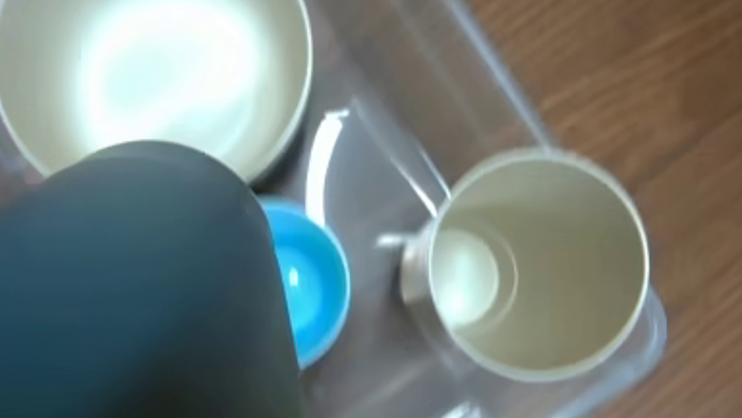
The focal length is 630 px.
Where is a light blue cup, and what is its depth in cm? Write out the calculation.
Location: (313, 266)
Endpoints: (298, 205), (330, 345)
Span in the image = √((330 - 298)² + (345 - 205)²) = 144 px
Real span ≈ 6.3 cm
Depth = focal length · real span / span in the image = 630 · 6.3 / 144 = 27.6 cm
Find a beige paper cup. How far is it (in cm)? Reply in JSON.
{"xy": [545, 252], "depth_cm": 32.8}
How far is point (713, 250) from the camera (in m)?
0.431
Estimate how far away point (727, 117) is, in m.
0.432
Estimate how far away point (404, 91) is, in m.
0.427
